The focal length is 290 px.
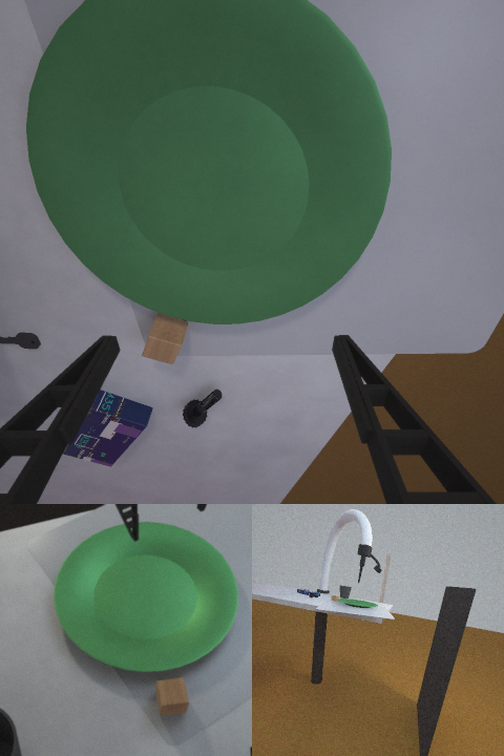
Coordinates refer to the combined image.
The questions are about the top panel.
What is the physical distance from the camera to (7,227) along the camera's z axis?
0.749 feet

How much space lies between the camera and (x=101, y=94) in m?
0.167

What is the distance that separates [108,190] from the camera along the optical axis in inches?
7.97

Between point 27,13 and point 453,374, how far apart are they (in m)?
1.961

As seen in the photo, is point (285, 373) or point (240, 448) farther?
point (240, 448)

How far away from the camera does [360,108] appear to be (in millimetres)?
164

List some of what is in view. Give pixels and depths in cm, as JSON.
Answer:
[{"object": "bolt", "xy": [196, 409], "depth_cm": 33.2}, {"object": "cube", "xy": [165, 338], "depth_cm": 25.3}, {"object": "box", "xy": [110, 429], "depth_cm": 34.7}, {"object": "key", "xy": [19, 339], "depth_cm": 29.4}, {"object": "plate", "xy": [209, 152], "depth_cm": 19.0}]

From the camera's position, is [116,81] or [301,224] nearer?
[116,81]

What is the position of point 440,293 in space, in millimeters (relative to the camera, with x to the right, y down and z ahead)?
(167, 37, 255)

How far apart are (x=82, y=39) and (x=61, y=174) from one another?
0.081 m

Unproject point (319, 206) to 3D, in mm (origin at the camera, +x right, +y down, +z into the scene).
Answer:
(49, -33, 205)

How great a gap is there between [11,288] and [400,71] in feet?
1.143

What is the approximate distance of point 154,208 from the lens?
8.34 inches

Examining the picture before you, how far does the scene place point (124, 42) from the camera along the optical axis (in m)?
0.152

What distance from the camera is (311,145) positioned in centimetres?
18.4

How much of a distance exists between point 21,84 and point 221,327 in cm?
23.5

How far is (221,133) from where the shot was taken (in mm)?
183
